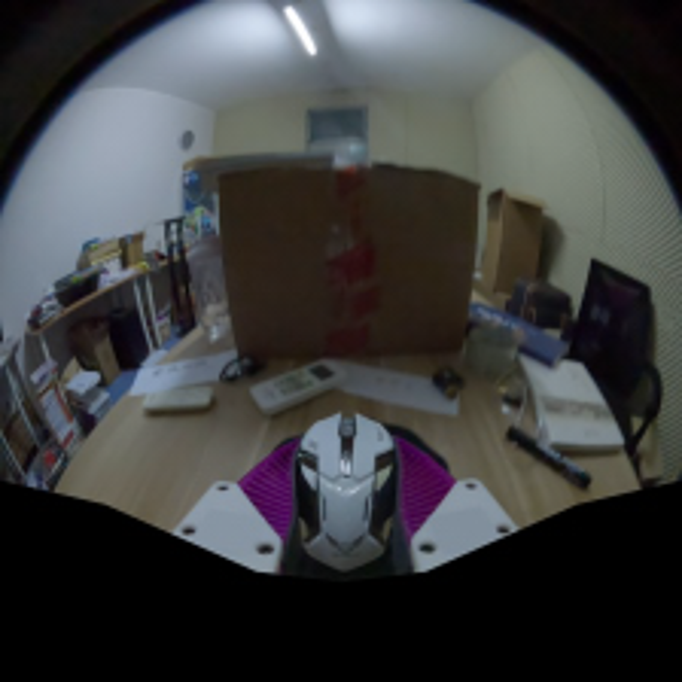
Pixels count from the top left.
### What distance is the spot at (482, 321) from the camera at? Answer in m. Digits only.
0.53

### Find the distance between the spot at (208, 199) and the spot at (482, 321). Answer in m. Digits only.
3.47

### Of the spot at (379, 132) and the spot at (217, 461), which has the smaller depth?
spot at (217, 461)

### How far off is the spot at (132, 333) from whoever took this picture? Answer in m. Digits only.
1.63

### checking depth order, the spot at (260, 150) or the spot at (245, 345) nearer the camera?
spot at (245, 345)

